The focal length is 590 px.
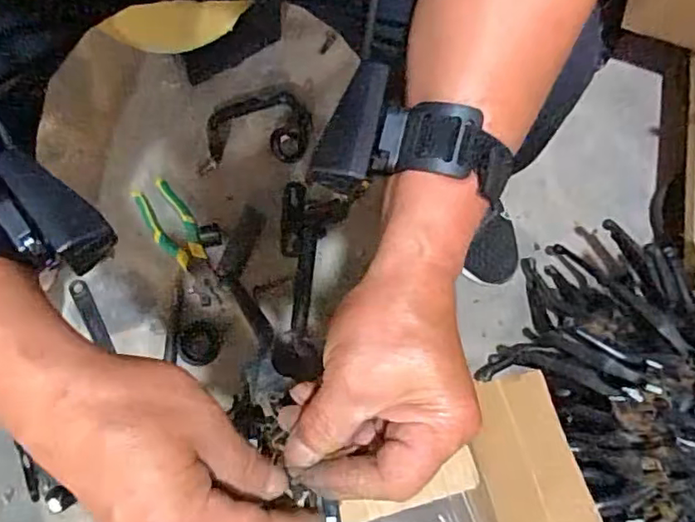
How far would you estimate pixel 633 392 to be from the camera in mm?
653

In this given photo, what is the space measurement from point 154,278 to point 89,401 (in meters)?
0.568

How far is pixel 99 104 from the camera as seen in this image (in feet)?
2.670

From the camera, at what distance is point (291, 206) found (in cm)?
81.8

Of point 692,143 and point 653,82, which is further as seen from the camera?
point 653,82

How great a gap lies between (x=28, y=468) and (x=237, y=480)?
0.563 m

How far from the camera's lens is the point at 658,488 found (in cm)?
61.2

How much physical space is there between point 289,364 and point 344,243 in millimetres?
185

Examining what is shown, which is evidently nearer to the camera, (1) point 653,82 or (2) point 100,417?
(2) point 100,417

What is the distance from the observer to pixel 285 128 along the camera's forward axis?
0.844m

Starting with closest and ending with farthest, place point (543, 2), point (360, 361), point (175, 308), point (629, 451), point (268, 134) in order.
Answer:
point (360, 361)
point (543, 2)
point (629, 451)
point (175, 308)
point (268, 134)

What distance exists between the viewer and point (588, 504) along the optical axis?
0.442 m

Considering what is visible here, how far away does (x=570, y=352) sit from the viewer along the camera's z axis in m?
0.723

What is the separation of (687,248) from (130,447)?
75.3 cm

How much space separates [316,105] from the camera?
85.0 cm

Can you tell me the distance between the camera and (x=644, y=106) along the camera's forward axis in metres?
0.917

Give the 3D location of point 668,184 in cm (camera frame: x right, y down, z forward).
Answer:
(44.6, -10.8, 87.0)

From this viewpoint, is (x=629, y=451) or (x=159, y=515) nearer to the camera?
(x=159, y=515)

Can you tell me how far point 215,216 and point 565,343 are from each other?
1.576 feet

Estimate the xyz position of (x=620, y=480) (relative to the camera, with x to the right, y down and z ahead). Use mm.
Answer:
(276, 224, 627)

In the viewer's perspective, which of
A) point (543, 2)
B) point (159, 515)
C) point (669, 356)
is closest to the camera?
point (159, 515)

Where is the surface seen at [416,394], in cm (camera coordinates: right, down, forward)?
(3.0, 6.0, 27.0)

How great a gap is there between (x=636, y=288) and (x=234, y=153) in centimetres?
55.3
